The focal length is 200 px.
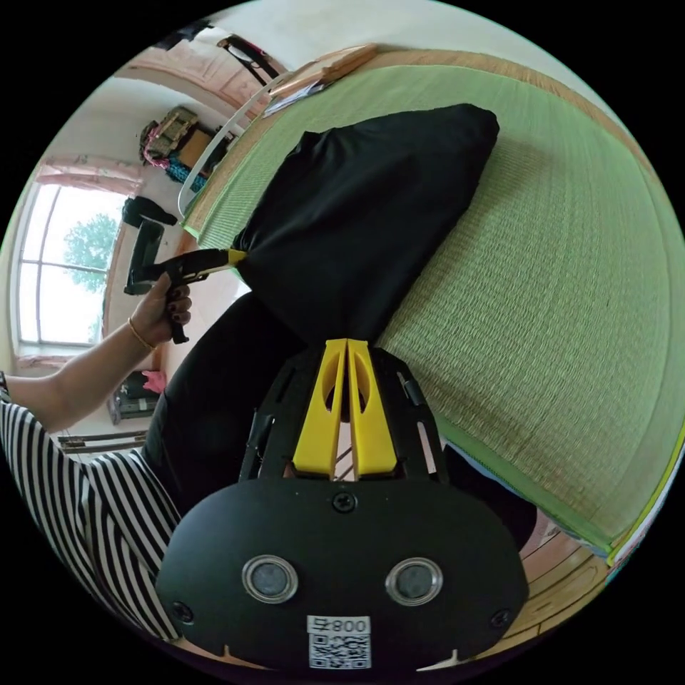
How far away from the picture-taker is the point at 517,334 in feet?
0.676

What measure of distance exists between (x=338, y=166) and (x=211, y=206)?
31.18 inches

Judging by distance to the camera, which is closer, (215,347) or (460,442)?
(460,442)

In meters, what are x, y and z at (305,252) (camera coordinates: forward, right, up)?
(0.336, -0.076, 0.172)

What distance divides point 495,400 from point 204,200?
1.437m

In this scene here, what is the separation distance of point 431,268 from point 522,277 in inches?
5.26

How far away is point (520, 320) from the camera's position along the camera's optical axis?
20.5 cm

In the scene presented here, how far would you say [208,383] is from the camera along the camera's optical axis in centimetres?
37.1

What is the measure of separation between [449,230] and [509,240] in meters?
0.092

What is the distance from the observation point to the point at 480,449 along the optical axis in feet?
0.700

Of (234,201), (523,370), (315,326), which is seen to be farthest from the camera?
(234,201)

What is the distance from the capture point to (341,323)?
0.980 ft

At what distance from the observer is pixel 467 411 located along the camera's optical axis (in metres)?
0.229

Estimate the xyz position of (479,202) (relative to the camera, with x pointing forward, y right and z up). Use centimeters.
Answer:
(22.8, 20.9, 23.0)

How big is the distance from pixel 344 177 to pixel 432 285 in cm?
27.9

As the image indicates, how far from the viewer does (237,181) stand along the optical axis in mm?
586

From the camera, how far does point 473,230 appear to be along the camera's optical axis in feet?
0.774

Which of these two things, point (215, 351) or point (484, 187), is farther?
point (215, 351)

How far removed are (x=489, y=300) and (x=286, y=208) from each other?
0.431 metres

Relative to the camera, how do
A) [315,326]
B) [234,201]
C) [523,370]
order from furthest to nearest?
[234,201]
[315,326]
[523,370]

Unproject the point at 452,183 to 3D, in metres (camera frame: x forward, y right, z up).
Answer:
(0.225, 0.163, 0.253)

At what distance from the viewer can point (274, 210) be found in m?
0.388

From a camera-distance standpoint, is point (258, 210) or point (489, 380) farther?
point (258, 210)
